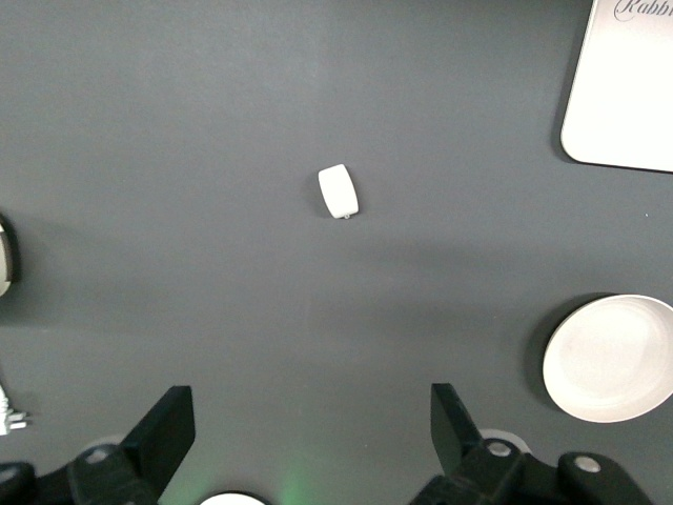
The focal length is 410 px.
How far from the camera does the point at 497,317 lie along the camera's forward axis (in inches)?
22.22

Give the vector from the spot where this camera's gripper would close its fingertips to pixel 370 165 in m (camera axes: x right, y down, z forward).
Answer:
(0.049, -0.177, 0.347)

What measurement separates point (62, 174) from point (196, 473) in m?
0.491

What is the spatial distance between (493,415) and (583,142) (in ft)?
1.312

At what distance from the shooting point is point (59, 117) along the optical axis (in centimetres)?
50.2

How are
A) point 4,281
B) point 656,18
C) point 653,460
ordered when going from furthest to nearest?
point 653,460, point 4,281, point 656,18

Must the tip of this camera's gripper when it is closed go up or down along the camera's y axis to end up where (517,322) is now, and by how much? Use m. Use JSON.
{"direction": "down", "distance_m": 0.029}

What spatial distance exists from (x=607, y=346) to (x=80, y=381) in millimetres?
771

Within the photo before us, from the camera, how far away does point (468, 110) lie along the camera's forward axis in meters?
0.490

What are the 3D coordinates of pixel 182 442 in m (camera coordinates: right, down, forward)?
(-0.055, 0.065, 0.142)

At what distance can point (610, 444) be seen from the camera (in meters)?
0.620

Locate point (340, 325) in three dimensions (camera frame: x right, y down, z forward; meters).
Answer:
(0.001, 0.096, 0.572)

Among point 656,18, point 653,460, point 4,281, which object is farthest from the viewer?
point 653,460

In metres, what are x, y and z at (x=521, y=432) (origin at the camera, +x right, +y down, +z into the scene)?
(0.276, 0.268, 0.616)

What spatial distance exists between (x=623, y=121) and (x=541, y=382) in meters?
0.365

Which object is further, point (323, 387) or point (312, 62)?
point (323, 387)

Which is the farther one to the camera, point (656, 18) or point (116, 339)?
point (116, 339)

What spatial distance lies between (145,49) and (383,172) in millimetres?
319

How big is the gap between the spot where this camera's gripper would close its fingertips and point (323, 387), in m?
0.456

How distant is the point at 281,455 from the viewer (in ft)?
2.090

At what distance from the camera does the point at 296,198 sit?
525 millimetres

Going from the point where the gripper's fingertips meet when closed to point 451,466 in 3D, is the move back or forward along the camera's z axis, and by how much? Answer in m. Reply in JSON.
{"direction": "back", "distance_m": 0.042}

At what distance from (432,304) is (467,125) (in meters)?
0.236

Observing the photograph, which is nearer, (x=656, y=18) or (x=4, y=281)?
(x=656, y=18)

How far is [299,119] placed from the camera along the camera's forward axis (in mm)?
497

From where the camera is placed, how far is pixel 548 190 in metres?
0.514

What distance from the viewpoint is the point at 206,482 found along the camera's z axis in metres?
0.656
